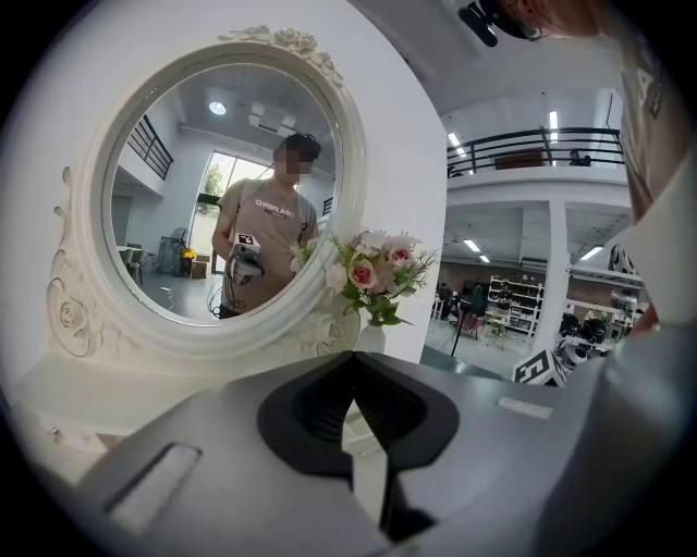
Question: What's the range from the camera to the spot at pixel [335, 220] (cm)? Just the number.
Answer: 32.3

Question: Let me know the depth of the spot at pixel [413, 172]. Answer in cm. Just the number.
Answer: 49.8

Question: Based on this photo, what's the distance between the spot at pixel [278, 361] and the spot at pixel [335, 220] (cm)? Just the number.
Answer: 30.4

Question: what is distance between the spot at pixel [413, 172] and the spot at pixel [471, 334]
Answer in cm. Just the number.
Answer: 489.1

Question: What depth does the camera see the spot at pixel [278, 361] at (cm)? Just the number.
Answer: 28.3

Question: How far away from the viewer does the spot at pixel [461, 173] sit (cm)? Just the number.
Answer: 233.6

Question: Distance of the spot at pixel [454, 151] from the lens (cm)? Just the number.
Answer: 235.4

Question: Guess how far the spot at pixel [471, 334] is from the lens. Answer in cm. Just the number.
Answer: 376.5

